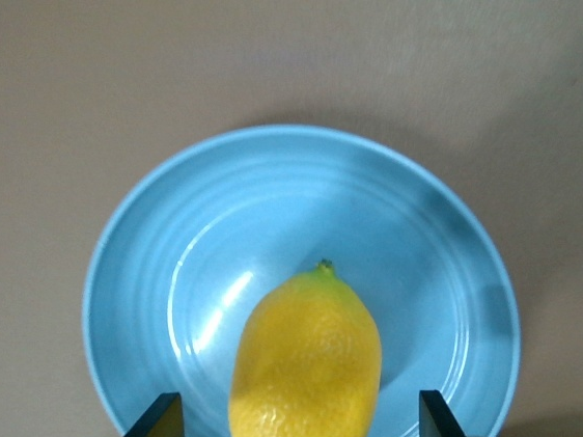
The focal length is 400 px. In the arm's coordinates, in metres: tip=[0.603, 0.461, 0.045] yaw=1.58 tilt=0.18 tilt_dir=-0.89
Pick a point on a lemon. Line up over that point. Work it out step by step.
Lemon: pixel (306, 377)
Going straight down, the gripper lands at: (301, 396)
Offset right in the picture ≈ 0.006 m
Offset up in the picture ≈ 0.021 m
Picture right, in the arm's axes = (cos(yaw), sin(yaw)) = (cos(1.58), sin(1.58)) = (-0.009, 1.000)
Picture up, in the arm's axes = (-sin(yaw), cos(yaw)) = (-1.000, -0.009)
Move = offset right * picture right + offset up * picture up = 0.006 * (-0.009, 1.000) + 0.021 * (-1.000, -0.009) = (-0.021, 0.006) m
Goal = tip + move = (0.603, 0.461) + (-0.021, 0.006) = (0.582, 0.467) m
Distance to move = sqrt((-0.021)^2 + 0.006^2) = 0.022 m
Lined up to begin with (within 0.02 m)? 0.022 >= 0.02, so no
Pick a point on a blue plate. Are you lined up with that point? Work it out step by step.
Blue plate: pixel (138, 271)
Going straight down, the gripper lands at: (301, 396)
Offset right in the picture ≈ -0.082 m
Offset up in the picture ≈ 0.045 m
Picture right, in the arm's axes = (cos(yaw), sin(yaw)) = (cos(1.58), sin(1.58)) = (-0.009, 1.000)
Picture up, in the arm's axes = (-sin(yaw), cos(yaw)) = (-1.000, -0.009)
Move = offset right * picture right + offset up * picture up = -0.082 * (-0.009, 1.000) + 0.045 * (-1.000, -0.009) = (-0.044, -0.082) m
Goal = tip + move = (0.603, 0.461) + (-0.044, -0.082) = (0.559, 0.379) m
Distance to move = sqrt((-0.044)^2 + (-0.082)^2) = 0.093 m
Lined up (within 0.02 m)? 0.093 >= 0.02, so no
